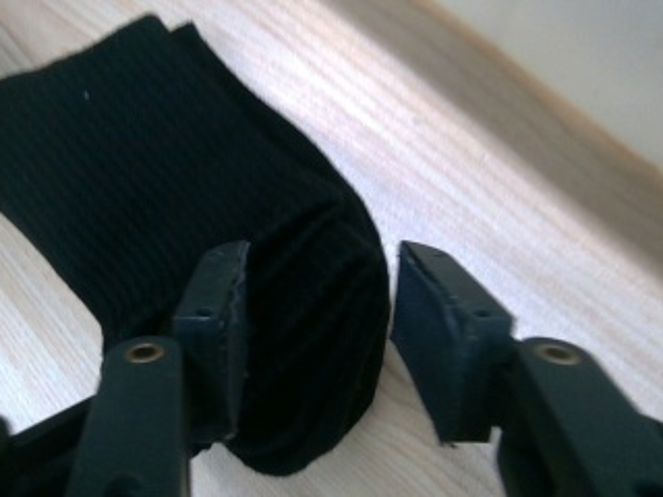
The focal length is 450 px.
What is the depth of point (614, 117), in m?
0.124
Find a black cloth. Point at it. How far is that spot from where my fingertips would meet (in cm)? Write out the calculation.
Where the fingertips would meet: at (318, 274), depth ≈ 11.2 cm
Black cloth: at (121, 148), depth ≈ 12.9 cm
Forward = object depth − fingertip depth = 12.9 − 11.2 = 1.7 cm
Right of the fingertips ≈ -5.5 cm
Down from the fingertips ≈ -3.5 cm
Straight-line distance = √(forward² + right² + down²) = √(1.7² + (-5.5)² + (-3.5)²) = 6.7 cm
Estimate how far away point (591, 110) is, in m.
0.129
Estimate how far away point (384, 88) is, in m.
0.149
